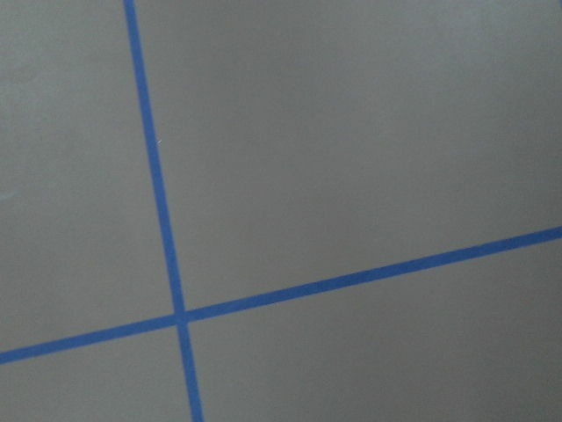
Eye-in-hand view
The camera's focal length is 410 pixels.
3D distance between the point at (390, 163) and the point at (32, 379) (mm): 378
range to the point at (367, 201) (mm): 369
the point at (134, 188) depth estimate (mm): 378
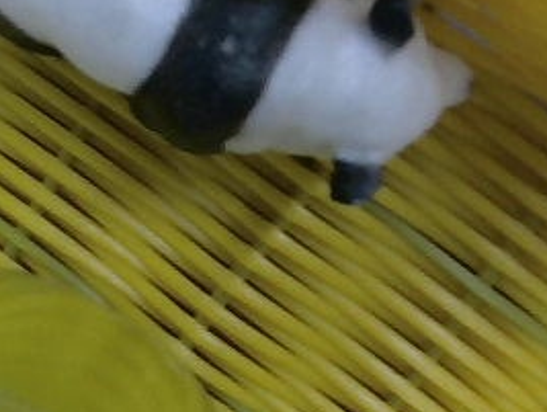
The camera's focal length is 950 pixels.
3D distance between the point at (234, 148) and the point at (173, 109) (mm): 13
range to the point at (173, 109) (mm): 130
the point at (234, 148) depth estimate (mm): 139
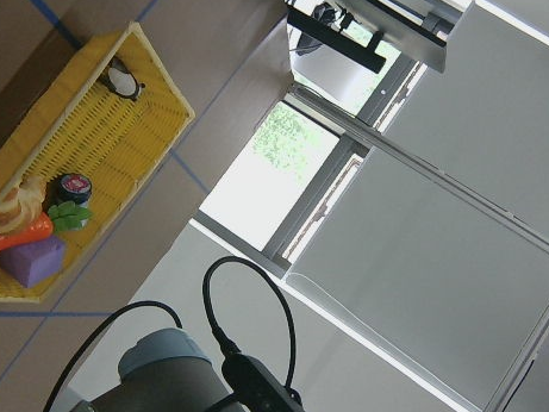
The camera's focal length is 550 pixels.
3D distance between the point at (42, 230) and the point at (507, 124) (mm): 2573
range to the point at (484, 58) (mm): 2865
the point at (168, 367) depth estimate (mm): 479
